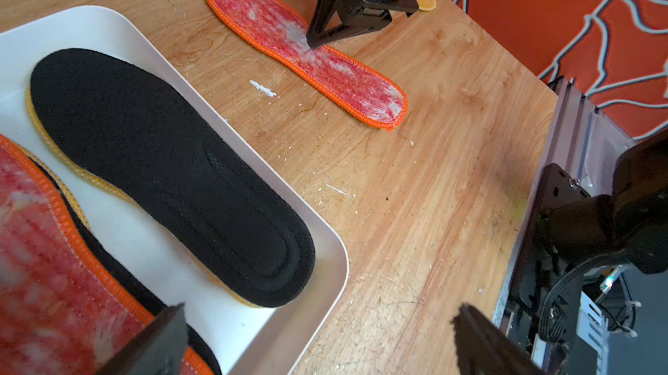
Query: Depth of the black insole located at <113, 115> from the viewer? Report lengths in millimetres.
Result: About 212 millimetres.
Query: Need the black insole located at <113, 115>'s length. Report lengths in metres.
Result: About 0.235 metres.
